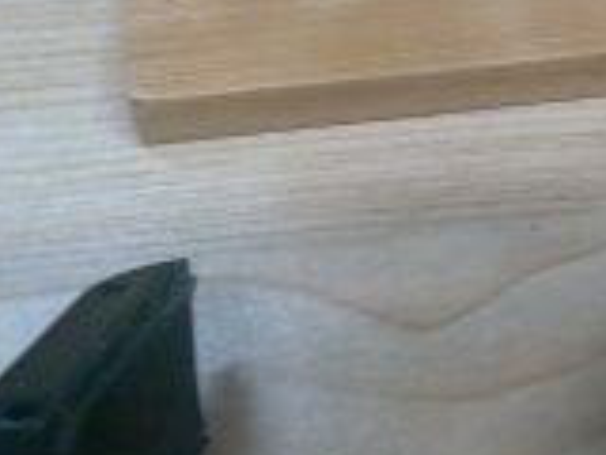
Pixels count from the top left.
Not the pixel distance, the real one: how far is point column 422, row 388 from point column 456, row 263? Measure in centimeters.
1.9 cm
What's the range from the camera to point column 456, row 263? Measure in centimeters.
11.2 cm
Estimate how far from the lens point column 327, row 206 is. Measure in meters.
0.119 m
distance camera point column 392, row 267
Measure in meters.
0.113 m
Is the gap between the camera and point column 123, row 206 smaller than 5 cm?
no
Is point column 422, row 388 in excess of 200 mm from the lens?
no
